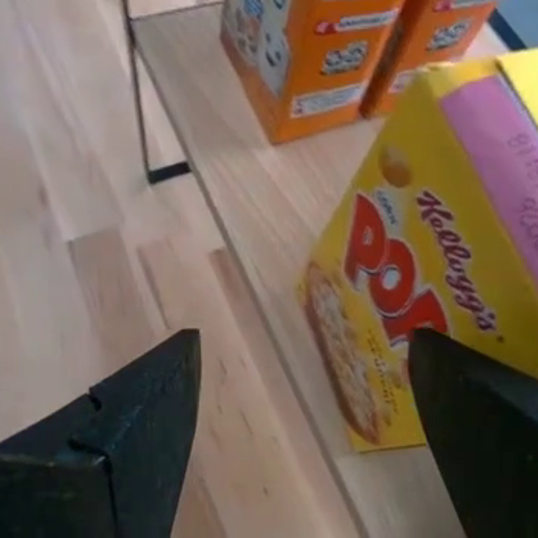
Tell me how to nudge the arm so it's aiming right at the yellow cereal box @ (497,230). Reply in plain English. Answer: Slide 0.03 metres to the right and 0.03 metres up.
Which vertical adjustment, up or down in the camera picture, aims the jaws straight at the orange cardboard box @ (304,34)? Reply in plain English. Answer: Up from the camera's view.
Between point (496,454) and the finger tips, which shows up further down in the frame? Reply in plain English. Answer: Point (496,454) is further down in the frame.
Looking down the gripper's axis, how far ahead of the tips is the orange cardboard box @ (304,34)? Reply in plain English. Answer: It's 0.10 metres.
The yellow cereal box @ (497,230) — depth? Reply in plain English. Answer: Approximately 0.09 metres.
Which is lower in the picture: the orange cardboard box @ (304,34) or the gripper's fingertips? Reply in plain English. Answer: In the picture, the gripper's fingertips appear lower than the orange cardboard box @ (304,34).
